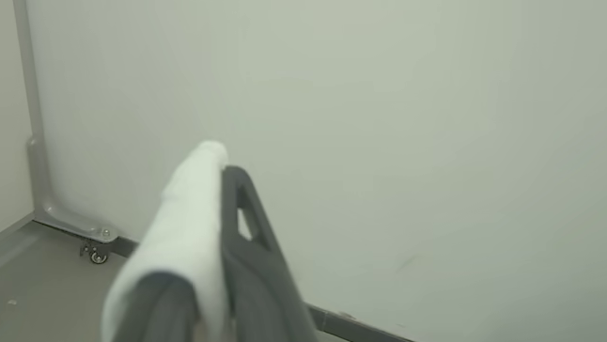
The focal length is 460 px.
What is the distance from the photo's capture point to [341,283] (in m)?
0.855

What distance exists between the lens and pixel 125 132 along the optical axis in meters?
0.872

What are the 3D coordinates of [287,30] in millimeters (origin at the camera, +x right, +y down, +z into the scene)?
(-26, -208, 718)

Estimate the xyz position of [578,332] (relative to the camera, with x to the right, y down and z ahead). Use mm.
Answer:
(395, 238, 762)

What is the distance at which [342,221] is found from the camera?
808mm

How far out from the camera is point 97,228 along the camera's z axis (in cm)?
95.1

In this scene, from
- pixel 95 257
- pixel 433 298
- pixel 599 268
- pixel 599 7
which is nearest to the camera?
pixel 599 7

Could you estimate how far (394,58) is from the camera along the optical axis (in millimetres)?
691

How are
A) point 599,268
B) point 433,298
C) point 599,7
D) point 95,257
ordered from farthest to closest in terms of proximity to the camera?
point 95,257
point 433,298
point 599,268
point 599,7

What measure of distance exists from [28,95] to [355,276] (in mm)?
748

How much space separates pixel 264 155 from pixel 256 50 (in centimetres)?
17.3

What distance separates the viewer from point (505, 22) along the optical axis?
0.639 m

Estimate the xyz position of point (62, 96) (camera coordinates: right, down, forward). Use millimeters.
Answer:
(-490, -159, 888)

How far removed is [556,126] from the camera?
2.185 ft

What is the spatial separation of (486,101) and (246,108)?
341 mm

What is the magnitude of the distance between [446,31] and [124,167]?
0.615 meters

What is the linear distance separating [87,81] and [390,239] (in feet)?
2.055

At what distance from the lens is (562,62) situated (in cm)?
63.8

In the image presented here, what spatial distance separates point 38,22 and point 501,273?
926 mm

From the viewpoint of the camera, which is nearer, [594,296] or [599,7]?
[599,7]

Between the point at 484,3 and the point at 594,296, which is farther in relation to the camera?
the point at 594,296

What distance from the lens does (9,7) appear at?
81.1 cm
